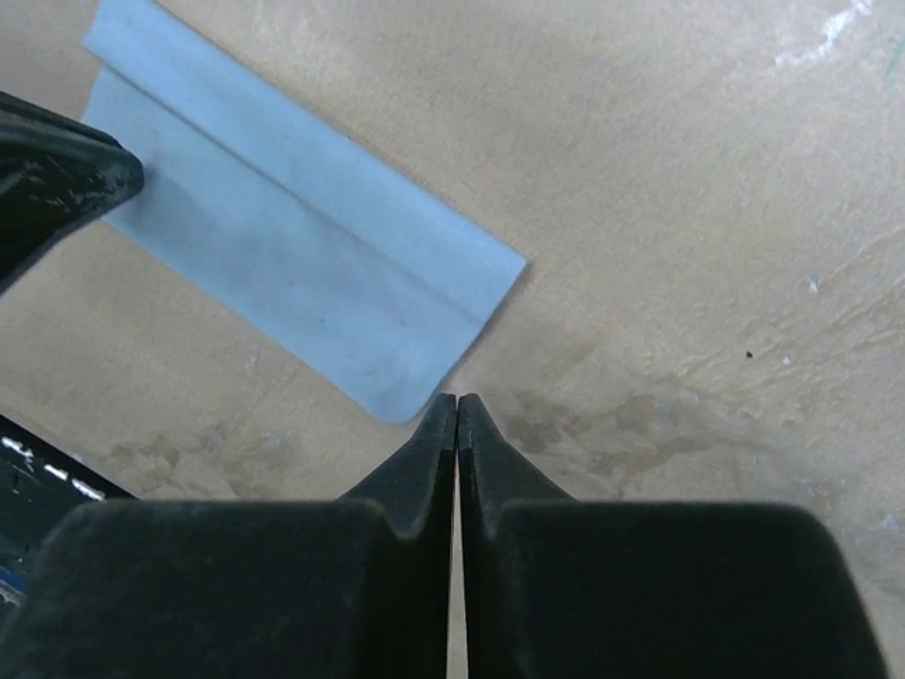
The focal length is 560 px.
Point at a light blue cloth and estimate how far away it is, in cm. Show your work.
Position in the image: (262, 204)
Endpoints: (93, 91), (466, 348)
Span in pixels = √((466 - 93)² + (348 - 91)²) = 453 px
True span ≈ 13.7 cm
Distance = focal length × true span / span in pixels = 560 × 13.7 / 453 = 16.9 cm
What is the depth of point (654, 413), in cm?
15.6
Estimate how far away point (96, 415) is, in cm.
20.0
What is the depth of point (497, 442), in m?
0.108
